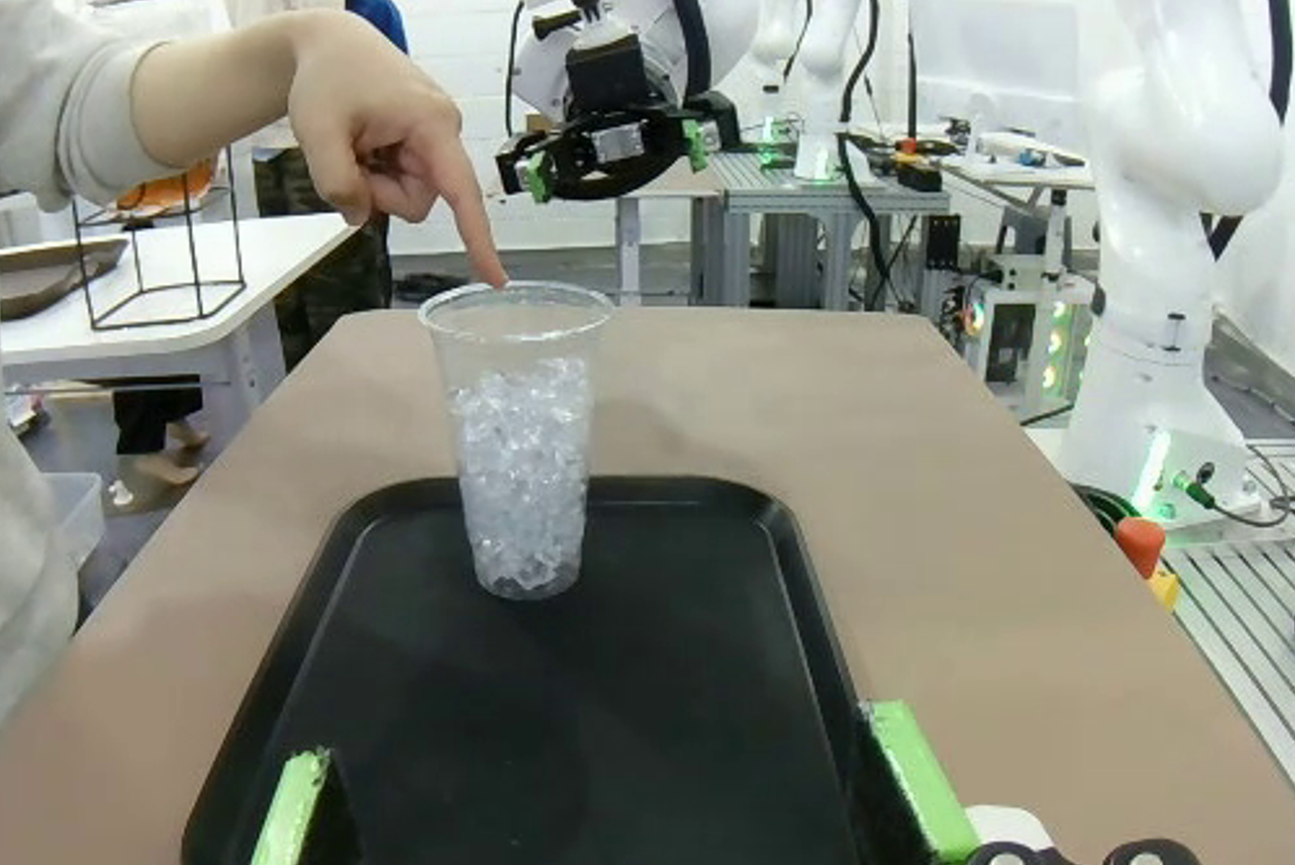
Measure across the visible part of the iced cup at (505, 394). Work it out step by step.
True size ≈ 15.4 cm
Edges: (483, 584), (519, 285)
Size in the image = √((519 - 483)² + (584 - 285)²) = 301 px
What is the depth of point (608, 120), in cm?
57.6
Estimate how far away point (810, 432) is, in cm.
65.7
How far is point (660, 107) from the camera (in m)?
0.572
